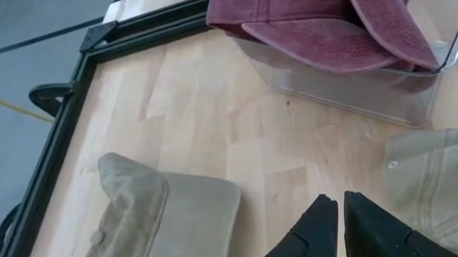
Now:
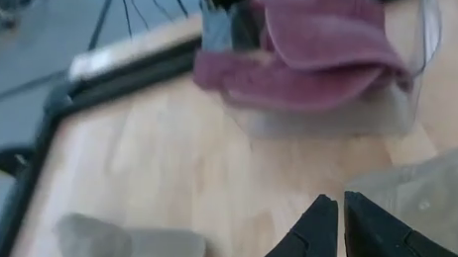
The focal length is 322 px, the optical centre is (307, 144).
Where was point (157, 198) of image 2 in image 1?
[191, 145]
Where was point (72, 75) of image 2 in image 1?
[108, 20]
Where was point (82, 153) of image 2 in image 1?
[118, 98]
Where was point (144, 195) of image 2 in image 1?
[179, 142]
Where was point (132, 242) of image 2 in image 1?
[169, 185]
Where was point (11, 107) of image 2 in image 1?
[40, 54]
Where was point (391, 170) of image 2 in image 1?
[436, 133]
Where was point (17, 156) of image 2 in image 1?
[57, 98]
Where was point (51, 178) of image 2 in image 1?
[88, 120]
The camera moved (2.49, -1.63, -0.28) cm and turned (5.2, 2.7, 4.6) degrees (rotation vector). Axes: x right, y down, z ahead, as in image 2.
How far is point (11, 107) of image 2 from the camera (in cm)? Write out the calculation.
Same point in image 1: (40, 54)
Lens distortion: small
With the camera's turn undone = (40, 54) rotated by (-5.2, -2.7, -4.6) degrees = (13, 104)
Shift in y = 104 - 107 = -3 px, too small to triangulate
Depth by eye ~ 238.7 cm
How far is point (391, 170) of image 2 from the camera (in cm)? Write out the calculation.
Same point in image 1: (436, 133)
Lens distortion: small
With the camera's turn undone = (436, 133) rotated by (-5.2, -2.7, -4.6) degrees = (419, 153)
Shift in x = 419 - 391 = 28 px
Pixels from centre = 419 - 307 = 112 px
Depth = (focal length * move right - pixels from centre * move ahead) / shift = (322 * 2.49 - 112 * (-0.28)) / 28 = (801.78 - (-31.36)) / 28 = 833.14 / 28 = 29.8 cm
